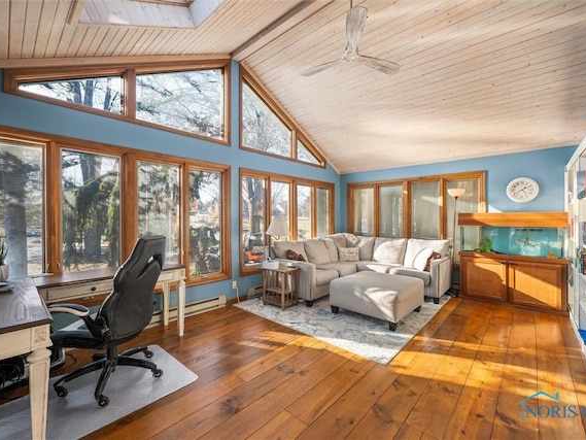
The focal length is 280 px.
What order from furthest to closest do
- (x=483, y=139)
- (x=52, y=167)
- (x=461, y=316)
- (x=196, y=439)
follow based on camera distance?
(x=483, y=139) > (x=461, y=316) > (x=52, y=167) > (x=196, y=439)

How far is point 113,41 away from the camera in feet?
9.38

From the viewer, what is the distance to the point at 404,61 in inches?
137

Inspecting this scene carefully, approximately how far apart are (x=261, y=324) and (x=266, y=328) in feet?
0.50

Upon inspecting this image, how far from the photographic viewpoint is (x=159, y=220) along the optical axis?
369 cm

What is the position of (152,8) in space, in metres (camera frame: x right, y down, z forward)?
(-1.39, -2.10, 2.79)

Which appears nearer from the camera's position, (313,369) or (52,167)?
(313,369)

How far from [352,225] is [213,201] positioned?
3513mm

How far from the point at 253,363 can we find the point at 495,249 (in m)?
4.37

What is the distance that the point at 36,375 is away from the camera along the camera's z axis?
1.48 m

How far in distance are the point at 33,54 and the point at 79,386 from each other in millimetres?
2943

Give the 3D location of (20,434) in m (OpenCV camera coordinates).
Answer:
(-1.66, 1.30, 1.73)

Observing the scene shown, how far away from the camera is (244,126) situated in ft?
15.6

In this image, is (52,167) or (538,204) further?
(538,204)

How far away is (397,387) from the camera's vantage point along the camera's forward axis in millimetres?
2119

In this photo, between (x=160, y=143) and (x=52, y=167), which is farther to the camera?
(x=160, y=143)

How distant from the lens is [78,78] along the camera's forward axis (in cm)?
308

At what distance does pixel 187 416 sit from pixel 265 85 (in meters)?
4.80

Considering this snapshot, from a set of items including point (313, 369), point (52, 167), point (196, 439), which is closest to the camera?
point (196, 439)

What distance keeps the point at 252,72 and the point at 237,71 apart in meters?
0.31

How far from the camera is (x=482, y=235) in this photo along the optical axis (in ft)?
15.4

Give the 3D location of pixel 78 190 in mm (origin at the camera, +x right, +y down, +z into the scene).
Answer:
(-2327, -325, 3081)

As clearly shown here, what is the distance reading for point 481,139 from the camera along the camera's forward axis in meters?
4.37
